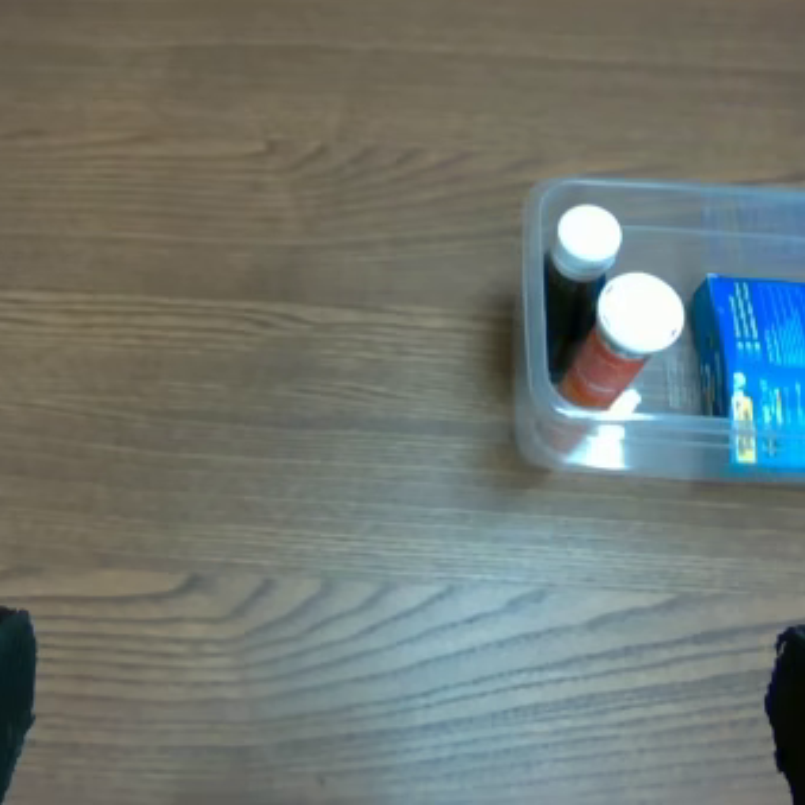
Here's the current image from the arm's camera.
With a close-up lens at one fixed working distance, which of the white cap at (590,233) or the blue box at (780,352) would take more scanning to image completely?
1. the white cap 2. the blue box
2. the blue box
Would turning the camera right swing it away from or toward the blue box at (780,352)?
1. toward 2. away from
1. toward
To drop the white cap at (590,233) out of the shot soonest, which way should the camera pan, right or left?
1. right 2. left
2. left
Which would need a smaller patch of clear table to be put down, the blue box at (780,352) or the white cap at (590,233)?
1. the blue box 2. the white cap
2. the white cap
